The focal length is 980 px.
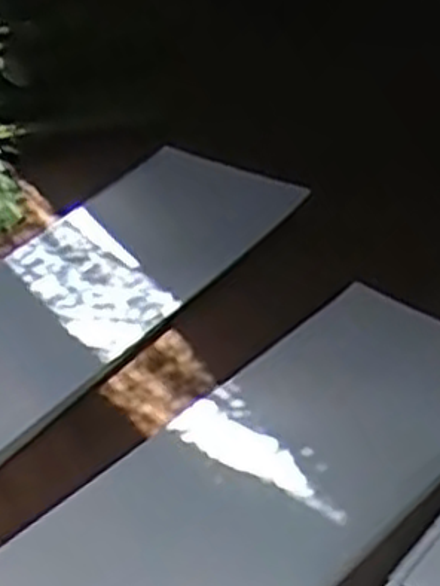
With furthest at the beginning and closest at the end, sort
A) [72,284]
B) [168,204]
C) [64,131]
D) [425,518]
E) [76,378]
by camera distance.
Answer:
1. [64,131]
2. [168,204]
3. [72,284]
4. [76,378]
5. [425,518]

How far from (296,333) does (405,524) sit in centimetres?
28.2

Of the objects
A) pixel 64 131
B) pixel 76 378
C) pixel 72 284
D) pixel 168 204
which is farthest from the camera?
pixel 64 131

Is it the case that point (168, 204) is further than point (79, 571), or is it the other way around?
point (168, 204)

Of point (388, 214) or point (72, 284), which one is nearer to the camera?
point (72, 284)

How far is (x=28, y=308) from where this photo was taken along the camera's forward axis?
99.2cm

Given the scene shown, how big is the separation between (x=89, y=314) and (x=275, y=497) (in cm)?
31.4

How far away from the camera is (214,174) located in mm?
1174

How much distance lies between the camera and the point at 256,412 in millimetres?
856

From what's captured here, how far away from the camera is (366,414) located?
846 mm

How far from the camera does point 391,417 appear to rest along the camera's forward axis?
84.2 centimetres

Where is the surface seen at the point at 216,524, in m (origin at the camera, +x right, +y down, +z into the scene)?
(-0.003, 0.180, 0.748)

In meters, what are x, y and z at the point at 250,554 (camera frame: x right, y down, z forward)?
(0.024, 0.198, 0.726)

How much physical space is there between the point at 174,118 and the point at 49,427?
0.520 metres

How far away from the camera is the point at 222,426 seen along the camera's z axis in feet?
2.763

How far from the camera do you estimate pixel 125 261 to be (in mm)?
1046

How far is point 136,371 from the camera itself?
92.7 centimetres

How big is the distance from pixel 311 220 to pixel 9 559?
550mm

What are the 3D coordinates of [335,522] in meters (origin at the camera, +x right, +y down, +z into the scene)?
(0.090, 0.178, 0.747)

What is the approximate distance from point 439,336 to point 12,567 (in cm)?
43.7

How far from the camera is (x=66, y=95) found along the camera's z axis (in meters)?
1.253

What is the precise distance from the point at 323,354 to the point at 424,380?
3.99 inches

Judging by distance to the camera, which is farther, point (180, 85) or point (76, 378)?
point (180, 85)
